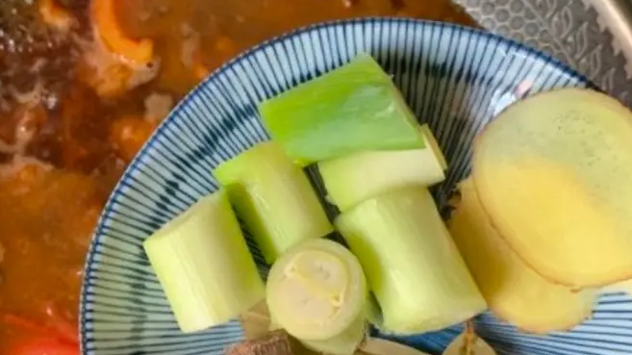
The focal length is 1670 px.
Prompt: What's the distance to the green onion segment located at <341, 114> from the camera position? Tell me briefly.
Response: Somewhere near 45.6cm.

Prompt: Does the gap between the lens and the spot at pixel <629, 278> exceed 30cm?
Response: yes

Prompt: Check whether the distance from the camera to the spot at pixel <621, 209> exceeds 70cm.
Response: no

Prompt: Find the distance between the spot at pixel <382, 311> and the green onion segment located at <341, 114>. Tell me briefly.
Response: Looks like 5.7cm.

